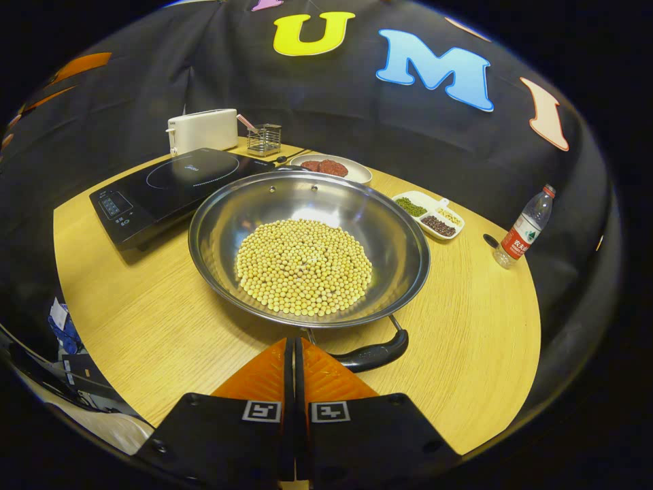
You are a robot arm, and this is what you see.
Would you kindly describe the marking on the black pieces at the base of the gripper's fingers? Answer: Each one has a square black-and-white tag on it.
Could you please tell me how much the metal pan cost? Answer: Can't tell from the photo.
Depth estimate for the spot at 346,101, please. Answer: 56.0 centimeters
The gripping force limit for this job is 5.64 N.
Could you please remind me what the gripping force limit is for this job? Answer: 5.64 N
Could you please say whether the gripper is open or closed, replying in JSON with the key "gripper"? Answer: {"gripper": "closed"}
